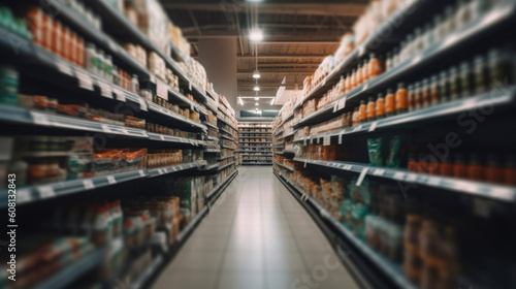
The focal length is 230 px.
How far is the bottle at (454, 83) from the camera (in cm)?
111.9
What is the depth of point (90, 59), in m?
1.411
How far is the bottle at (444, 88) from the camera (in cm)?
118.1
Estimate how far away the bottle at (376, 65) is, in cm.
177.6
